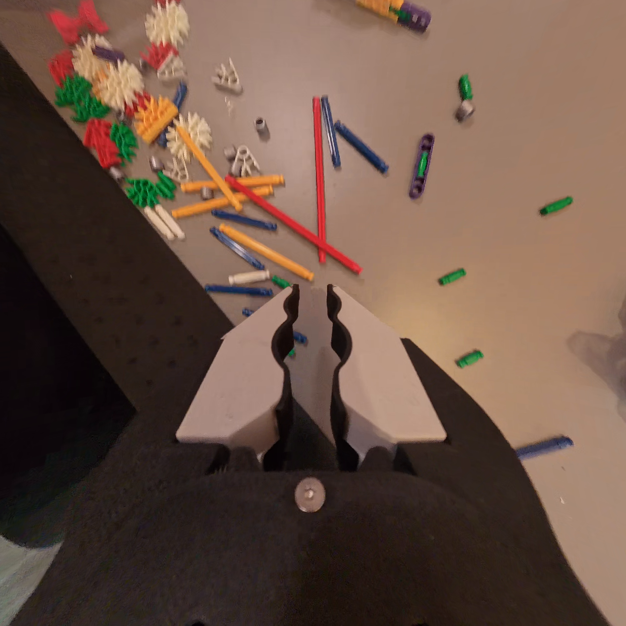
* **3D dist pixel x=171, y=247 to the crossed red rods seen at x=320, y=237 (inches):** 5
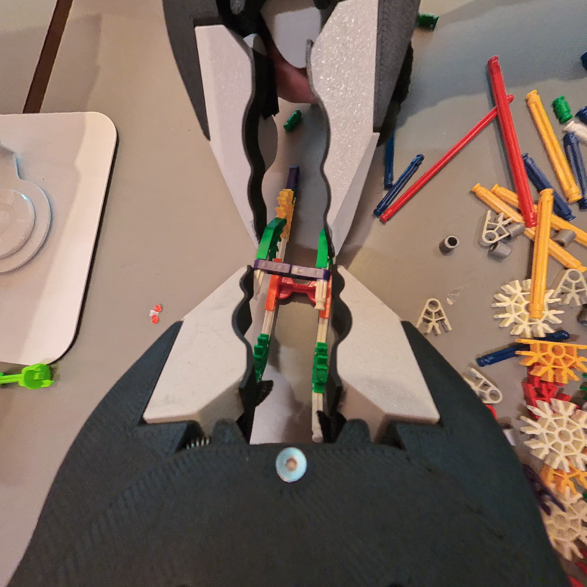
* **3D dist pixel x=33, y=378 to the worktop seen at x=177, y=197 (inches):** 7
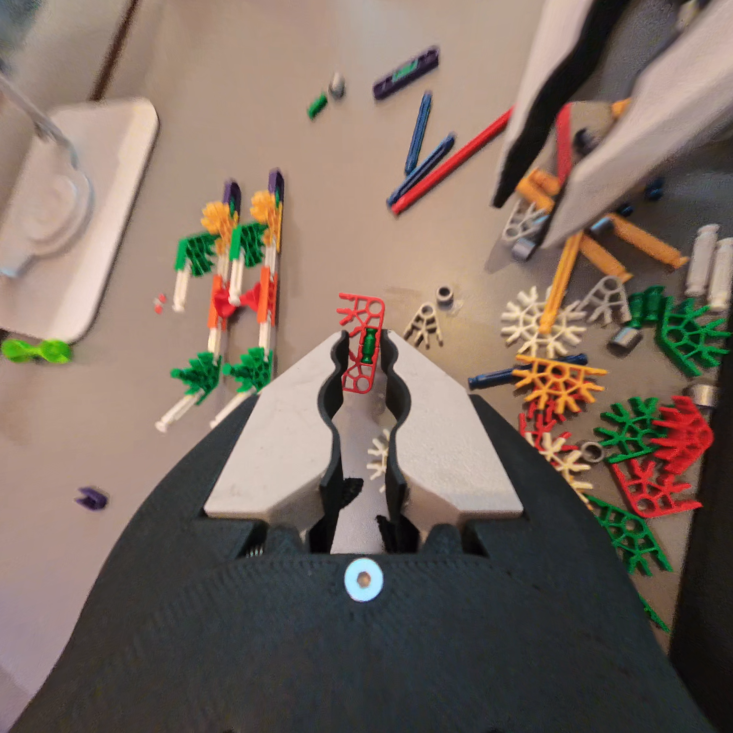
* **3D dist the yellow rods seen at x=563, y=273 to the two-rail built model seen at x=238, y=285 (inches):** 7
